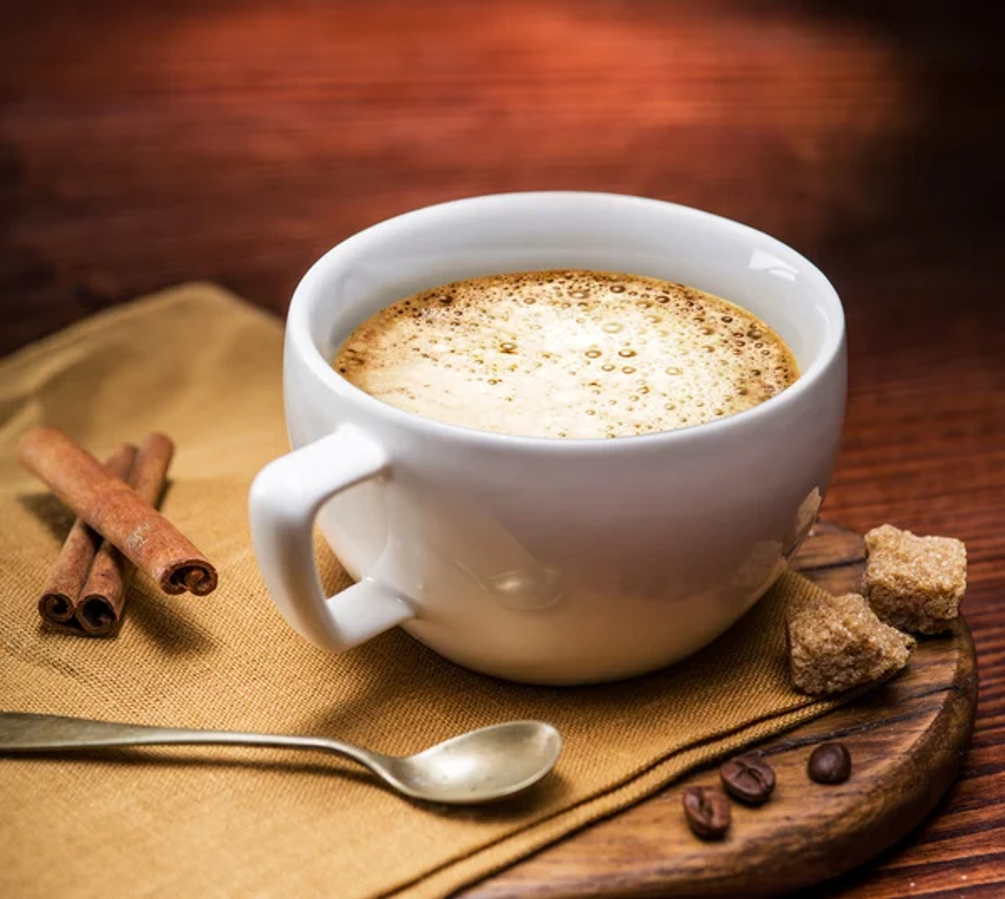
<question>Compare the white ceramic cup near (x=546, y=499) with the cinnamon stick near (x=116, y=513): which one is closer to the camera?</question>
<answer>The white ceramic cup is nearer the lens.</answer>
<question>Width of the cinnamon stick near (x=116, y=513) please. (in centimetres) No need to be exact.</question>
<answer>My estimate is 1cm.</answer>
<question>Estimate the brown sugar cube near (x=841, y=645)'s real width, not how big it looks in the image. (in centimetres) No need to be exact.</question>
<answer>I'd say 2cm.</answer>
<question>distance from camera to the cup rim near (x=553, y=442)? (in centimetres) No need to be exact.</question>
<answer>About 34cm.</answer>
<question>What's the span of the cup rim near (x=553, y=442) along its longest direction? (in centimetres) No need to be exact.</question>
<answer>I'd say 9cm.</answer>
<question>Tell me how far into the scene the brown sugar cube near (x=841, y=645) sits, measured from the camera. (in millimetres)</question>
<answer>It's roughly 373mm from the lens.</answer>
